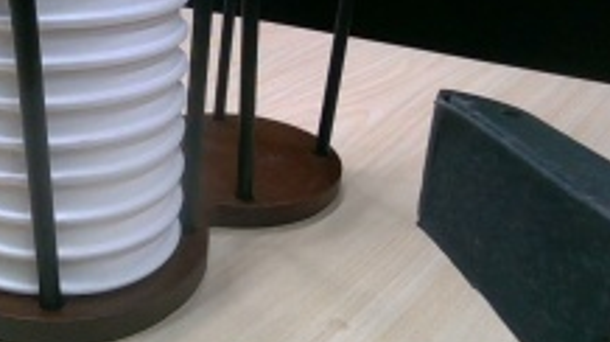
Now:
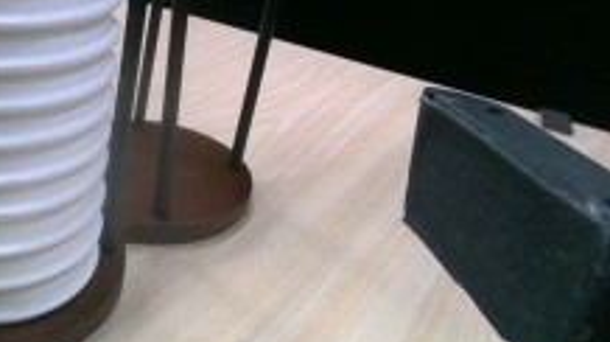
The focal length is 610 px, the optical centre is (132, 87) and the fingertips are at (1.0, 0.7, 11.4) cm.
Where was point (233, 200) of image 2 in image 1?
[322, 182]
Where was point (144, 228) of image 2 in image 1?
[227, 209]
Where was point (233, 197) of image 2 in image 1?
[322, 180]
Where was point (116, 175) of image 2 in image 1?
[194, 160]
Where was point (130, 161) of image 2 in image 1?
[208, 149]
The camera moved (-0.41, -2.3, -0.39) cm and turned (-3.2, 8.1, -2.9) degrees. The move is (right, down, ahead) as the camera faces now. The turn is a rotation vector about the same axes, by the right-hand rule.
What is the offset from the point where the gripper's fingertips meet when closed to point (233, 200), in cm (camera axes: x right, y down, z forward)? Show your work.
Same point in image 1: (322, 182)
Lens distortion: small
Corrected for the turn = (322, 182) rotated by (3.2, -8.1, 2.9) degrees = (226, 152)
Shift in y = 152 - 200 = -48 px
Pixels from centre = 152 - 87 = 65 px
Depth = (focal length * move down - pixels from centre * move ahead) / shift = (610 * (-2.3) - 65 * (-0.39)) / (-48) = (-1403 - (-25.35)) / (-48) = -1377.65 / (-48) = 28.7 cm
Right of the camera = (x - centre x) * depth / focal length = (233 - 132) * 28.7 / 610 = 4.8 cm
Down from the camera = (y - centre y) * depth / focal length = (200 - 87) * 28.7 / 610 = 5.3 cm
Offset = (right, down, depth) - fingertips = (4.8, 5.3, 28.7) - (1.0, 0.7, 11.4) = (3.8, 4.6, 17.3) cm
Between the fingers? no
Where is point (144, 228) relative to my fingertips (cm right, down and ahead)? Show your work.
Same point in image 1: (227, 209)
Lens distortion: small
Corrected for the turn = (227, 209) rotated by (3.2, -8.1, 2.9) degrees = (134, 175)
Shift in y = 175 - 228 = -53 px
Pixels from centre = 175 - 87 = 88 px
Depth = (focal length * move down - pixels from centre * move ahead) / shift = (610 * (-2.3) - 88 * (-0.39)) / (-53) = (-1403 - (-34.32)) / (-53) = -1368.68 / (-53) = 25.8 cm
Right of the camera = (x - centre x) * depth / focal length = (144 - 132) * 25.8 / 610 = 0.5 cm
Down from the camera = (y - centre y) * depth / focal length = (228 - 87) * 25.8 / 610 = 6.0 cm
Offset = (right, down, depth) - fingertips = (0.5, 6.0, 25.8) - (1.0, 0.7, 11.4) = (-0.5, 5.3, 14.4) cm
Between the fingers? no
